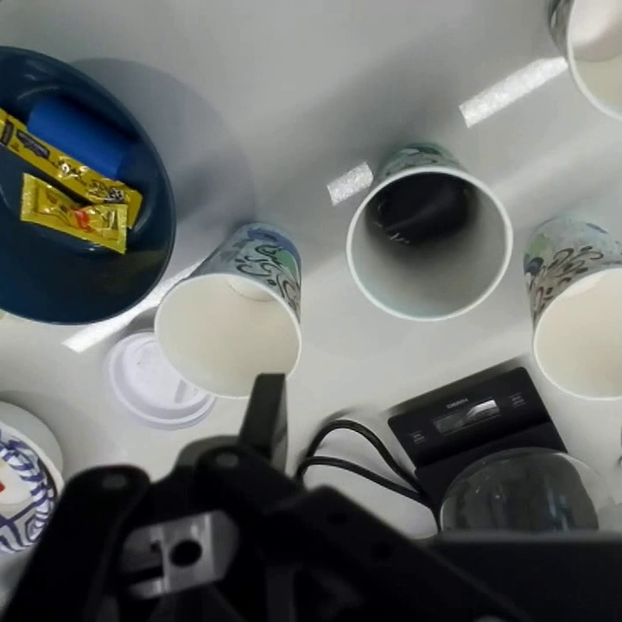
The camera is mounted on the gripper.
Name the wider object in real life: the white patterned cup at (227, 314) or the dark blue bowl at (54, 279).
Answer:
dark blue bowl
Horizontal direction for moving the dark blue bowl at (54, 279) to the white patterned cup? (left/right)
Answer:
right
